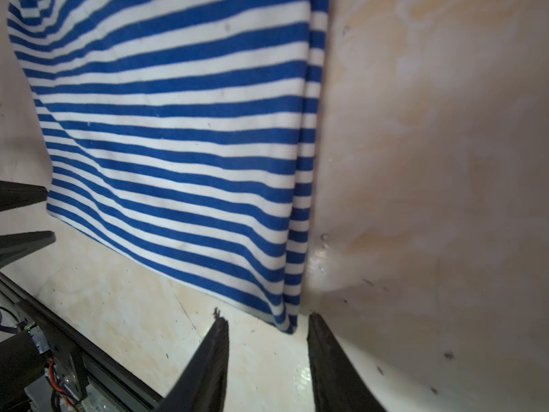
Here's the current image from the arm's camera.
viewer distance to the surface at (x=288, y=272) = 10 centimetres
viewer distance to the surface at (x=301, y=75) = 7 centimetres
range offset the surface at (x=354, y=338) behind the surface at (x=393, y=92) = 3 centimetres
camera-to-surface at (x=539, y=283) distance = 7 centimetres
